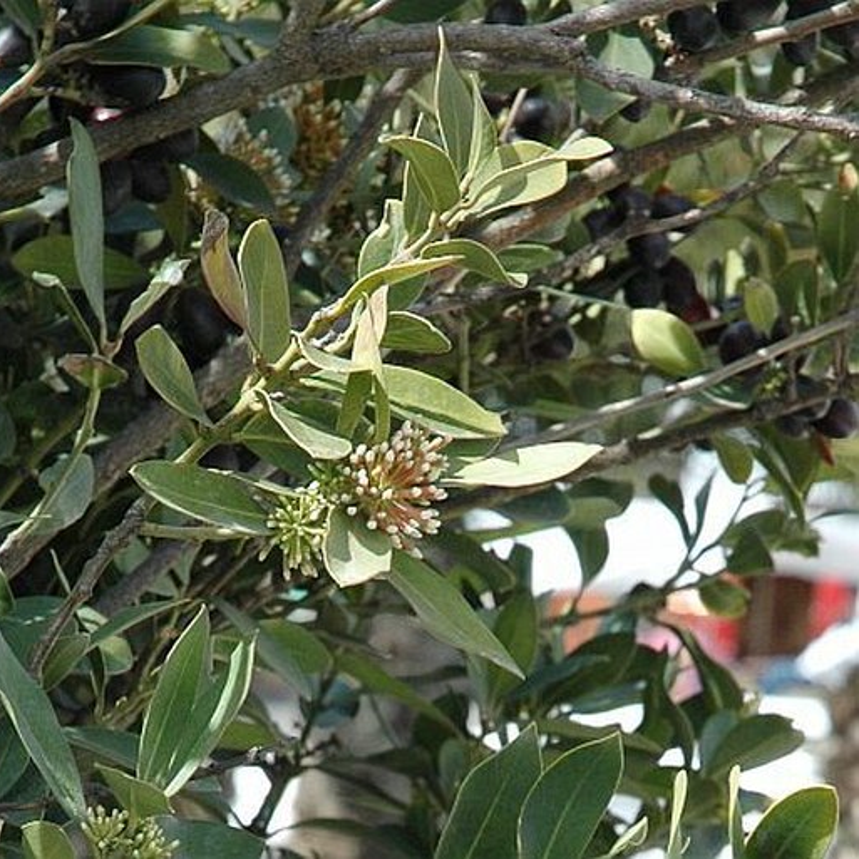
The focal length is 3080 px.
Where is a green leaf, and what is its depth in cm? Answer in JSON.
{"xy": [24, 707], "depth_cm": 67.8}
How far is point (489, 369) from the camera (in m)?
0.977
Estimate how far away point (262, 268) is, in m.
0.704
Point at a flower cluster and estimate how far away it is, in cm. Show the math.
Location: (365, 496)
Edges: (263, 551), (444, 459)
Apparent span = sqrt((444 - 263)^2 + (551 - 459)^2) = 203 px
Real span ≈ 4.6 cm
Depth = focal length * real span / apparent span = 3080 * 4.6 / 203 = 69.8 cm
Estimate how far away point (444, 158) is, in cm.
70.5
